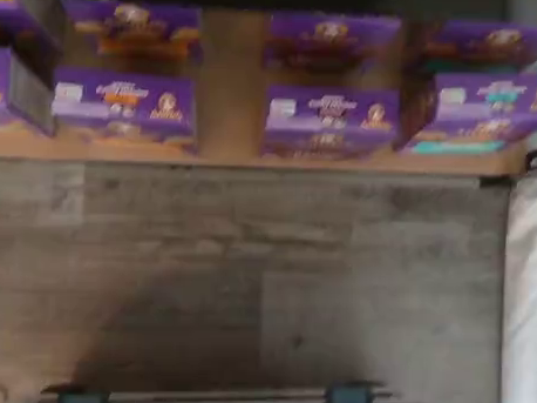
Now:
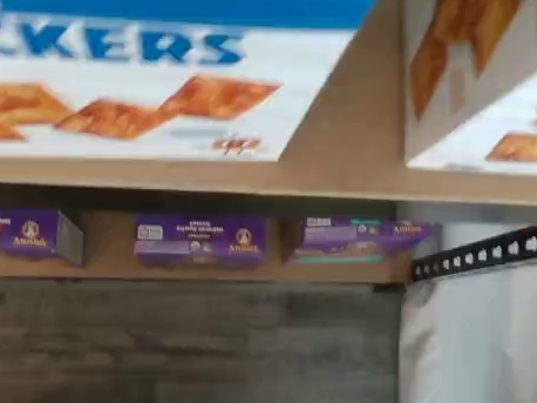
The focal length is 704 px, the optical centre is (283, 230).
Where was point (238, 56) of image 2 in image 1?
out of view
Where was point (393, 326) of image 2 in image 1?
[498, 222]
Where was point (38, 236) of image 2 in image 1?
[174, 109]
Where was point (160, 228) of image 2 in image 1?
[293, 103]
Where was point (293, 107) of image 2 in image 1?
out of view
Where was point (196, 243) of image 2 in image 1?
[328, 120]
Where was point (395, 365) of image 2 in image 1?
[500, 261]
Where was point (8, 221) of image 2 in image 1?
[146, 92]
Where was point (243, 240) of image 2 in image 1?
[375, 116]
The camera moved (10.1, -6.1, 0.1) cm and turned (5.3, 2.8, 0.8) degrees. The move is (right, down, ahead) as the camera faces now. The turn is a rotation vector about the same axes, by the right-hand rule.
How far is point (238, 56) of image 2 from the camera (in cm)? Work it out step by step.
Same point in image 1: out of view, so can't triangulate
Depth by eye: about 17.7 cm
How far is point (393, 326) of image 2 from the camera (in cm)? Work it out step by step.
Same point in image 1: (498, 222)
Lens distortion: small
With the camera's turn undone = (498, 222) rotated by (-5.3, -2.8, -0.8) degrees = (462, 284)
Shift in x = 462 - 393 = 69 px
Pixels from centre = 462 - 283 = 179 px
Depth = (focal length * move right - pixels from centre * move ahead) / shift = (704 * 10.1 - 179 * 0.1) / 69 = (7110.4 - 17.9) / 69 = 7092.5 / 69 = 102.8 cm
